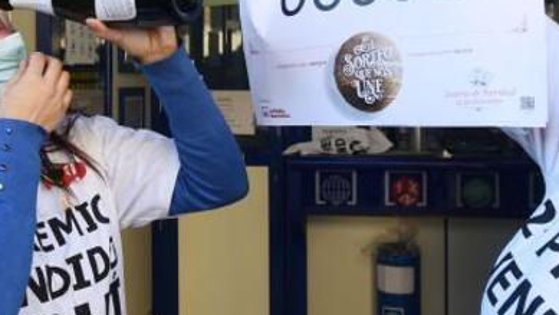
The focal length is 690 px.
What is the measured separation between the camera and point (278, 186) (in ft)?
10.7

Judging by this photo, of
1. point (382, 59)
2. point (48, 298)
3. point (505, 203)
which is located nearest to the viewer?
point (382, 59)

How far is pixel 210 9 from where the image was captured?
11.0ft

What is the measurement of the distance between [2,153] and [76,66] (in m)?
1.42

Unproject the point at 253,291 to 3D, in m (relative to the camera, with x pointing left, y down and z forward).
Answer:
(0.11, 0.63, 3.34)

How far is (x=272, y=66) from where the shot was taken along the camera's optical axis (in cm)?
104

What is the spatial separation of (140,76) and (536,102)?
2.60 metres

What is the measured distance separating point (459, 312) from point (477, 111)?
2.43m

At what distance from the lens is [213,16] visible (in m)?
3.35

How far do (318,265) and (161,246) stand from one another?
0.74 meters

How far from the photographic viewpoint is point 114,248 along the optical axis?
129 centimetres

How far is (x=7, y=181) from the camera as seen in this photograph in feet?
3.42

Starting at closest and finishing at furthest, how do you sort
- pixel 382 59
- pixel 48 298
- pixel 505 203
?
1. pixel 382 59
2. pixel 48 298
3. pixel 505 203

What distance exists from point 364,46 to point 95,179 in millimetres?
592

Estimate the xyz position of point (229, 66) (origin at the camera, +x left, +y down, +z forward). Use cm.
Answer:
(23, -44, 335)

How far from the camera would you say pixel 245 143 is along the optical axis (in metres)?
3.34

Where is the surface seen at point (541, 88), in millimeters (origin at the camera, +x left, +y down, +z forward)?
(-333, -87, 832)

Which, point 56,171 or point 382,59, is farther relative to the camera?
point 56,171

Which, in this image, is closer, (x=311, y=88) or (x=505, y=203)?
(x=311, y=88)

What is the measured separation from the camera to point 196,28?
3358 millimetres

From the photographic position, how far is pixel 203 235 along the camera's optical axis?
3347 mm

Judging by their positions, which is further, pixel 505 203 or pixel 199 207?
pixel 505 203

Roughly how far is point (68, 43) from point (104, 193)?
1.17 m
